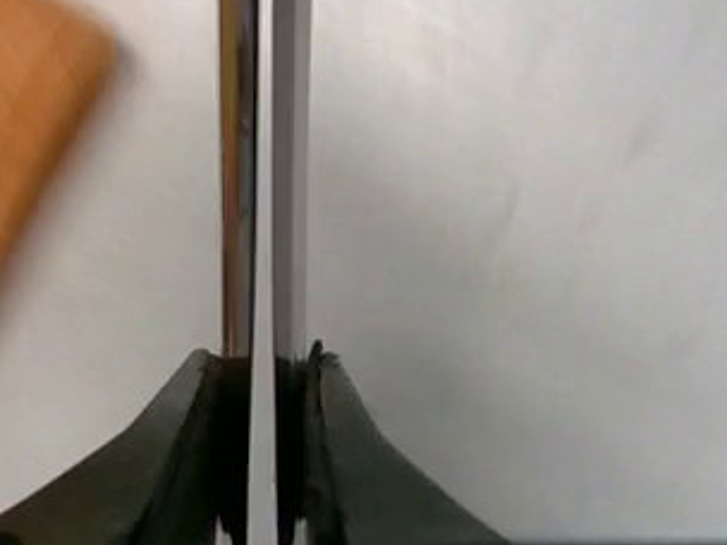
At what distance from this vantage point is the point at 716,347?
0.280 metres

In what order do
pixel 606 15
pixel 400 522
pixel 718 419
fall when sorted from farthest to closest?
pixel 718 419 > pixel 606 15 > pixel 400 522

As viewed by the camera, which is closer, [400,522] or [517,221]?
[400,522]

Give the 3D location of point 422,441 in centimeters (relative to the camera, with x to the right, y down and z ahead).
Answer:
(1.7, 5.1, 28.4)

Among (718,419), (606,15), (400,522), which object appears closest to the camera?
(400,522)

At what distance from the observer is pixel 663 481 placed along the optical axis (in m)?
0.287

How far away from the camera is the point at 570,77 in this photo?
266 millimetres

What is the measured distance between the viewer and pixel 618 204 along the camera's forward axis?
272 mm

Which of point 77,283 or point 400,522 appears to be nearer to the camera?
point 400,522

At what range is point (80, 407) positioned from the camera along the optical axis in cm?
28.0

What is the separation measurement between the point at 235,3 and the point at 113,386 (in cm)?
11.8

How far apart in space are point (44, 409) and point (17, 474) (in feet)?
0.076

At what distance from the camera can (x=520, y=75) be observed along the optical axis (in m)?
0.265

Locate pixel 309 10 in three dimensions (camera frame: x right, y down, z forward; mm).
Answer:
(-15, -73, 261)

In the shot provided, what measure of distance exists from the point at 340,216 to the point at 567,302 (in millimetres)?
71

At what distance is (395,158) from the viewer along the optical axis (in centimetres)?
26.9

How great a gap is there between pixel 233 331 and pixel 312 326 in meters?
0.023

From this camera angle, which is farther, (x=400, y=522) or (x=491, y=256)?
(x=491, y=256)

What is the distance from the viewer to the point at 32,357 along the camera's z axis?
27.7cm

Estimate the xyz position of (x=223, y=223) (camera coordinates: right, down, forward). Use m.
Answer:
(-0.041, -0.014, 0.271)

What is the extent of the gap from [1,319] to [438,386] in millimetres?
132

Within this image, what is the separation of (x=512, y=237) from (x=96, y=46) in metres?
0.127

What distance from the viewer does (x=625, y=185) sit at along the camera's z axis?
271 mm
